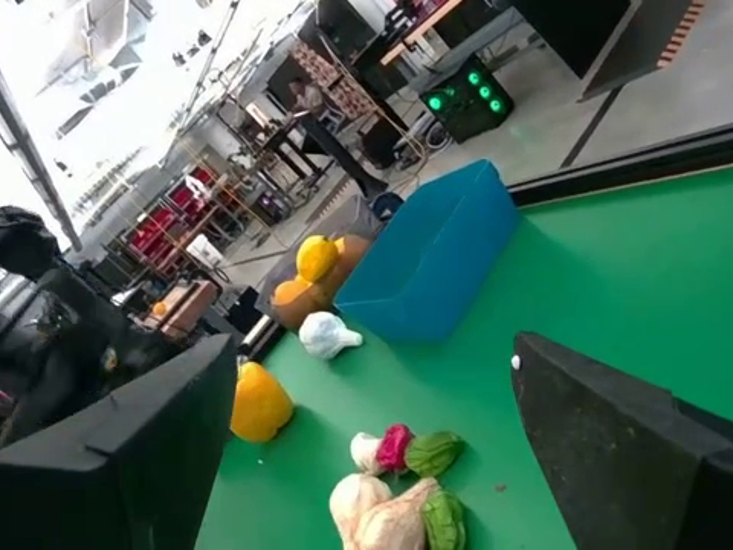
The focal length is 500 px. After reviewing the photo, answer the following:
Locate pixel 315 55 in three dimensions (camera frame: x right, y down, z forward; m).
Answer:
(-0.432, -1.831, 4.098)

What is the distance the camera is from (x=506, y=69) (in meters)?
3.79

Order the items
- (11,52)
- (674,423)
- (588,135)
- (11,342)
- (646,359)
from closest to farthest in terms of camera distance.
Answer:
(674,423) → (646,359) → (11,342) → (588,135) → (11,52)

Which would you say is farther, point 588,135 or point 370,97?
point 370,97

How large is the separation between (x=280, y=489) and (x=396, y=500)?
7.56 inches

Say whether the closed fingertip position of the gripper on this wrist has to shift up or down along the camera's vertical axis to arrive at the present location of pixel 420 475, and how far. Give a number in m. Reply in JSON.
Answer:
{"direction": "down", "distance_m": 0.116}

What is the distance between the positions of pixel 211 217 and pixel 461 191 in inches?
159.84

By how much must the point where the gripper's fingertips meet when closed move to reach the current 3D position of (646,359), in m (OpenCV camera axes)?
(0.153, 0.029, 0.178)

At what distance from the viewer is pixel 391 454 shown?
13.72 inches

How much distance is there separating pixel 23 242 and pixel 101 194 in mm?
3818

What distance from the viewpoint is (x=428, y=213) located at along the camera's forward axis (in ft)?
1.90

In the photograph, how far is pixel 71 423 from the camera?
0.211 ft

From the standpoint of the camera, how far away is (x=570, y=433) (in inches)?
3.45

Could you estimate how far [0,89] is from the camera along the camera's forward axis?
285.0cm

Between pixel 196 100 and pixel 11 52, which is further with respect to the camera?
pixel 196 100

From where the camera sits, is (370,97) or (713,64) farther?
(370,97)

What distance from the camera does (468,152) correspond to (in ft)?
11.26

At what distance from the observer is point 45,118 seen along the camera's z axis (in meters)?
3.80

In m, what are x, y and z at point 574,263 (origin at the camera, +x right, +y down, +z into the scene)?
(0.160, -0.009, 0.395)

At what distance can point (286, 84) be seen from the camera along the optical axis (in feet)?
13.76

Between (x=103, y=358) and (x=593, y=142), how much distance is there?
91.86 inches

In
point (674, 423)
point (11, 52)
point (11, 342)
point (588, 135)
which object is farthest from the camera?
point (11, 52)

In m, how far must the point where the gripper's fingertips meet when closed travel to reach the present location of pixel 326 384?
0.46

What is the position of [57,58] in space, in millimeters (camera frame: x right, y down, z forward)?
(-2474, -1732, 3748)

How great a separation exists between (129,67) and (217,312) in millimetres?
2859

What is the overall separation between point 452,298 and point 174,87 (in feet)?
14.28

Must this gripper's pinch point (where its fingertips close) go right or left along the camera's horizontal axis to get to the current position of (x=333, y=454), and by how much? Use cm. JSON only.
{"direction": "left", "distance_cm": 3.2}
